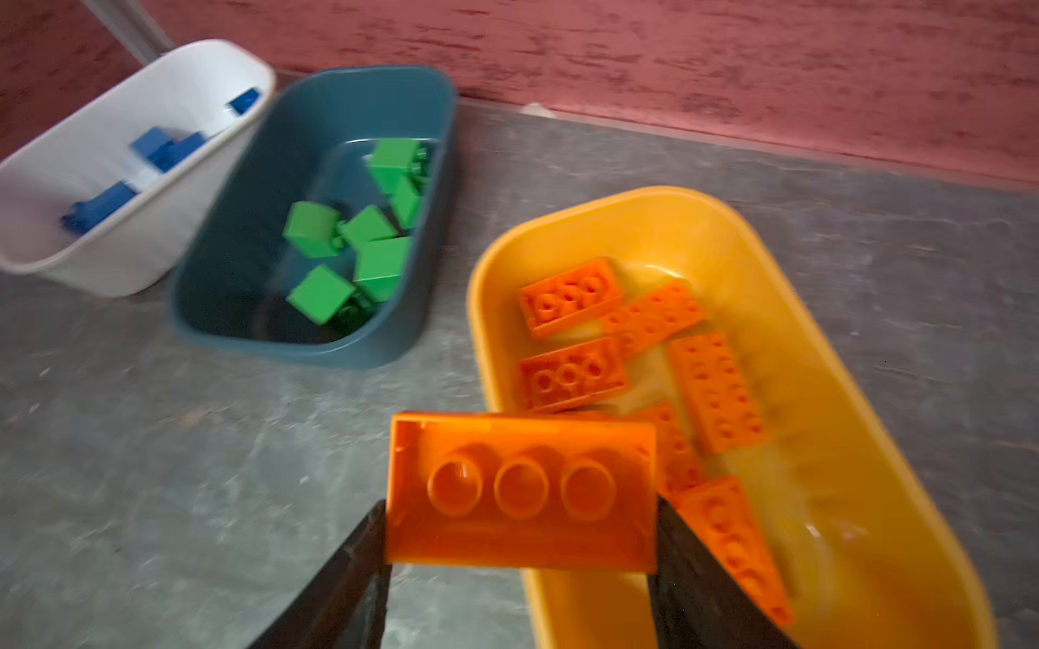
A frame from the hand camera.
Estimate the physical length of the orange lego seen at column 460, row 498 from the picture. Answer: 58 millimetres
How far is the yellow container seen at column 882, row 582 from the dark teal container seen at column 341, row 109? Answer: 469 millimetres
